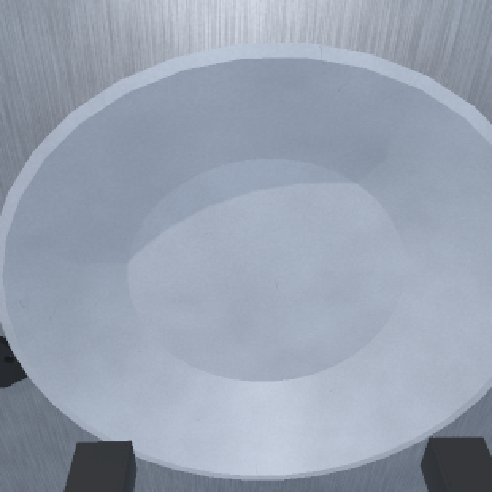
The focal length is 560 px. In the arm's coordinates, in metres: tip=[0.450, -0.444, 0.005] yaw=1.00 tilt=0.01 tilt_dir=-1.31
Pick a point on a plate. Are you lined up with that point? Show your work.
Plate: at (270, 261)
Spot straight below the gripper: (268, 289)
Error right in the picture ≈ 0.000 m
Error up in the picture ≈ 0.012 m
Picture right, in the arm's axes = (cos(yaw), sin(yaw)) = (cos(1.00), sin(1.00)) = (0.540, 0.841)
Picture up, in the arm's axes = (-sin(yaw), cos(yaw)) = (-0.841, 0.540)
Move = error right × picture right + error up × picture up = 0.000 × (0.540, 0.841) + 0.012 × (-0.841, 0.540) = (-0.010, 0.006) m
Target = tip + move = (0.450, -0.444) + (-0.010, 0.006) = (0.440, -0.438) m
Distance to move = √((-0.010)² + 0.006²) = 0.012 m
Lined up (within 0.02 m)? 0.012 < 0.02, so yes
